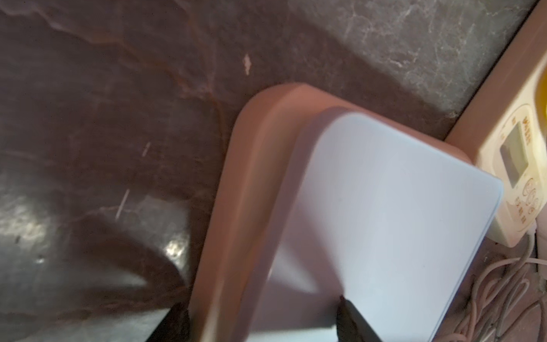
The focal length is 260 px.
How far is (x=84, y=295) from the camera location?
0.269ft

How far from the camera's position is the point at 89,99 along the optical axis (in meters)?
0.067

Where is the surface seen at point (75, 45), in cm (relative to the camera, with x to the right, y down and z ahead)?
(-5.0, -2.9, 6.2)

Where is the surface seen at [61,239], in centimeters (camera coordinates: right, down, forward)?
(-6.3, 1.9, 7.4)

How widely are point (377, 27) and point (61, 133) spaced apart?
4.46 inches

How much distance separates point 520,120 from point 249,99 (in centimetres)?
15.0

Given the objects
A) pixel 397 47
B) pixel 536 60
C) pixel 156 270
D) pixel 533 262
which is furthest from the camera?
pixel 533 262

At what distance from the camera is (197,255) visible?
9.8cm

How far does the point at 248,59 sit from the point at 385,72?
0.209ft

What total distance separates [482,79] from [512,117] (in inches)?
1.02

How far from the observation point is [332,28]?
3.72 inches

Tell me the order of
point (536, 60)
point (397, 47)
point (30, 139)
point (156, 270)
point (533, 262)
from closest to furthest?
point (30, 139)
point (156, 270)
point (397, 47)
point (536, 60)
point (533, 262)

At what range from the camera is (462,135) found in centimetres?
14.3

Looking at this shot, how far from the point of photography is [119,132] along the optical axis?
0.073 metres

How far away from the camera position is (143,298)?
93mm

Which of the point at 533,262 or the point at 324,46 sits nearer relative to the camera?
the point at 324,46

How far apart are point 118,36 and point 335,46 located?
0.236ft

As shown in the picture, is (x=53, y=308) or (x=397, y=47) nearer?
(x=53, y=308)

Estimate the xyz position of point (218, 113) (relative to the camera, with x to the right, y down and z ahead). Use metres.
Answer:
(-0.019, -0.018, 0.085)

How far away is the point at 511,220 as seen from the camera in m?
0.191

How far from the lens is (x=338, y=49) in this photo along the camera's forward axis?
3.88 inches

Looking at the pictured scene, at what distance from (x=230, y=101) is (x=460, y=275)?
13.4cm

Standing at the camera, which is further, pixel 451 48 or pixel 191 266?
pixel 451 48
